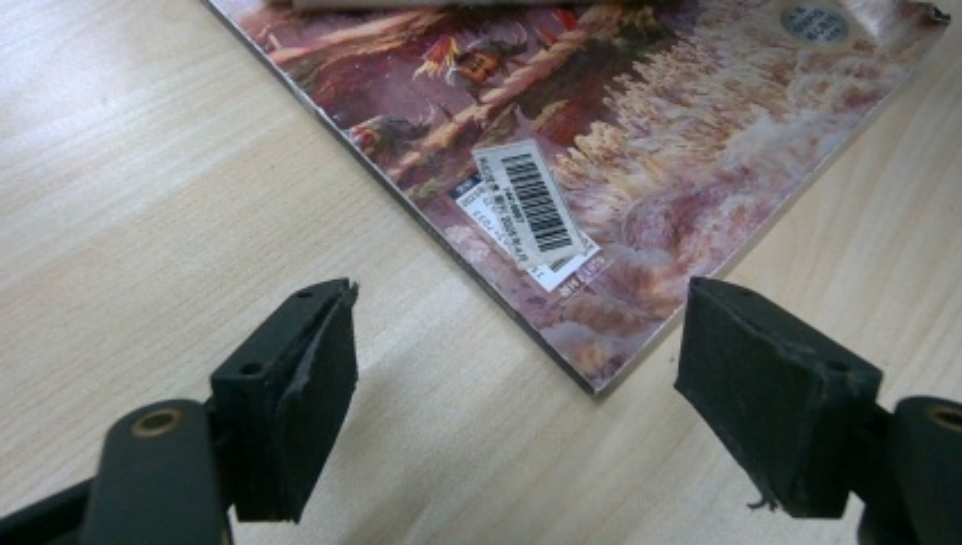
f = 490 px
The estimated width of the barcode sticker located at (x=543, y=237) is 0.02 m.
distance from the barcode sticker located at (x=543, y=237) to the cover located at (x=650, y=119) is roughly 0.06 m
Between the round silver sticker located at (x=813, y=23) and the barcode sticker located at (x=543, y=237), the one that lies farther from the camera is the round silver sticker.
